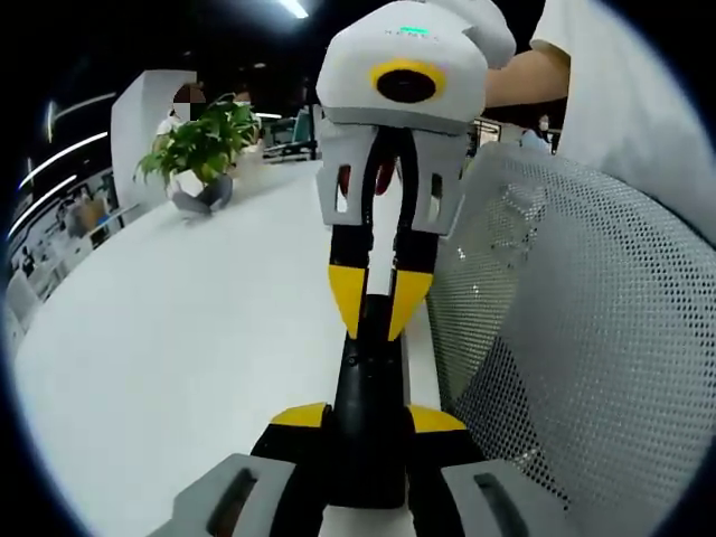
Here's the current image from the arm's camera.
Query: the depth at the spot at pixel column 304, row 265? No need to be exact.
Result: The camera sees the spot at pixel column 304, row 265 at a depth of 0.26m.
Query: Is distance camera to the spot at pixel column 457, row 247 smaller than 0.1m?
Result: no
Query: Would the spot at pixel column 436, row 299 be farther from the viewpoint than the spot at pixel column 282, row 374?
Result: yes
Query: Between the spot at pixel column 457, row 247 and the spot at pixel column 338, row 286, how far is it? No need to be exact.
Result: The straight-line distance between the spot at pixel column 338, row 286 and the spot at pixel column 457, row 247 is 0.14m.
Query: From the camera's point of view, is the spot at pixel column 535, row 159 or the spot at pixel column 213, row 422 farther away?
Result: Given the spot at pixel column 213, row 422 and the spot at pixel column 535, row 159, the farther one from the lens is the spot at pixel column 535, row 159.
